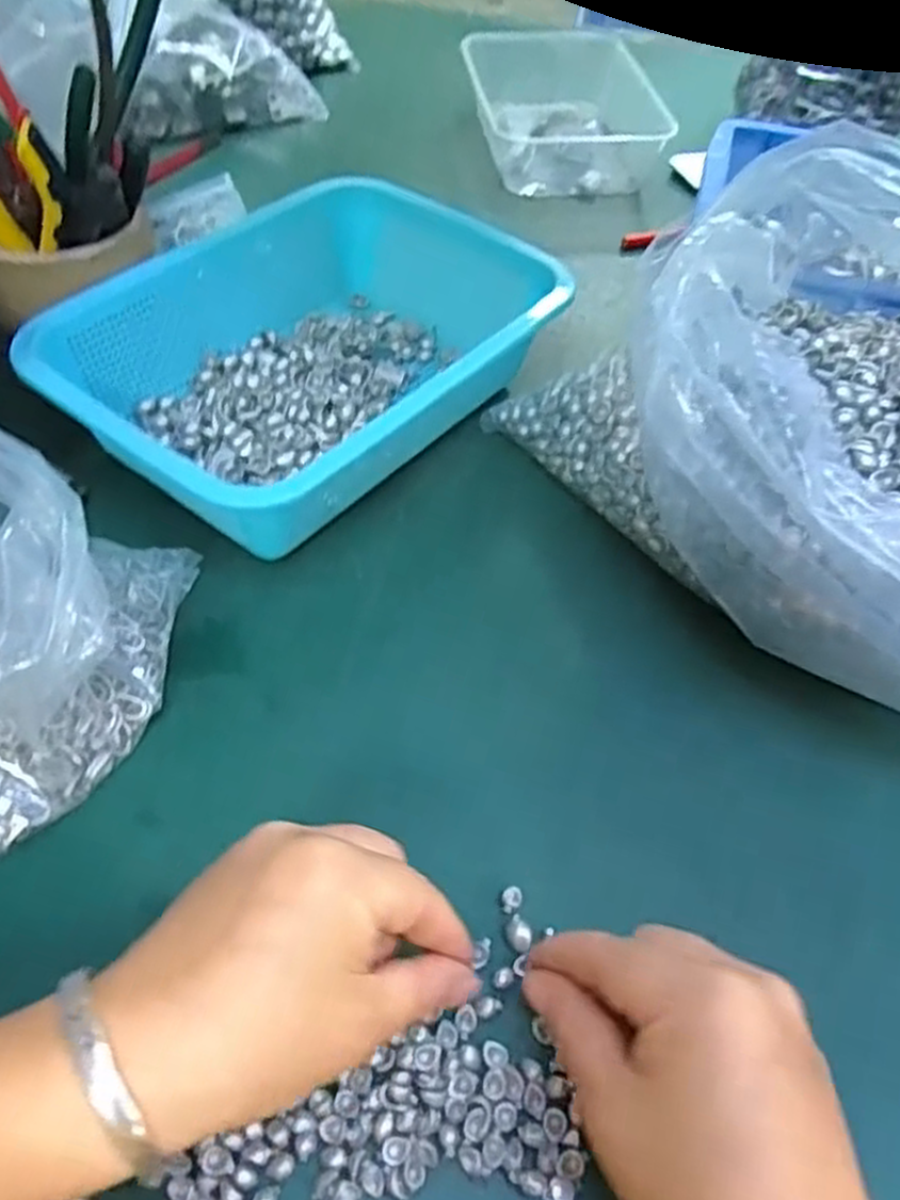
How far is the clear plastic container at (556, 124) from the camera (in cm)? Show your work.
Endpoints: (478, 120), (676, 120)
Physical size ≈ 17.1 cm
Apparent size = 676 - 478 = 198 px
Focal length ≈ 850 px
Distance = focal length × physical size / apparent size = 850 × 17.1 / 198 = 73.4 cm
